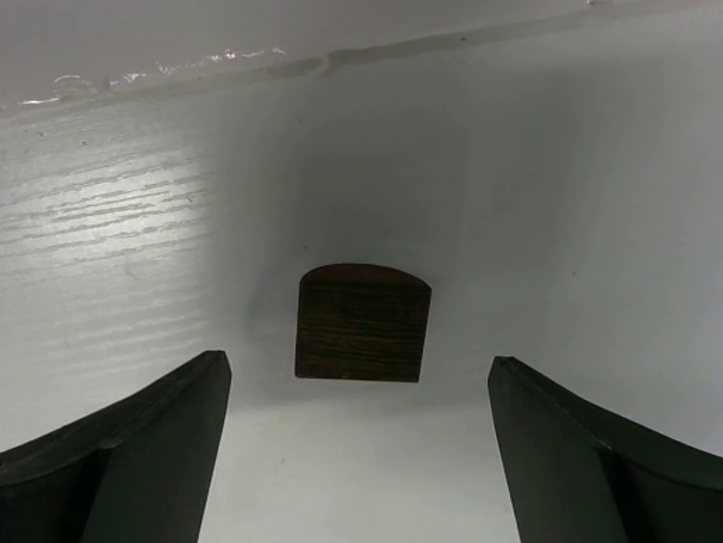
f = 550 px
How far back from the lens is the point at [719, 84]? Answer: Roughly 150 mm.
Along the viewing direction, how far away is the point at [145, 322]? Answer: Roughly 159 mm.
the camera and the point at [660, 117] less than 400 mm apart? Answer: Yes.
From where this photo was taken, how far away is the point at [698, 279]? Answer: Roughly 169 mm.
Distance between the point at [145, 322] and the point at [617, 115] please Answer: Roughly 145 mm.
What's nearer the camera in this picture, the point at [617, 115] or the point at [321, 466]? Answer: The point at [617, 115].
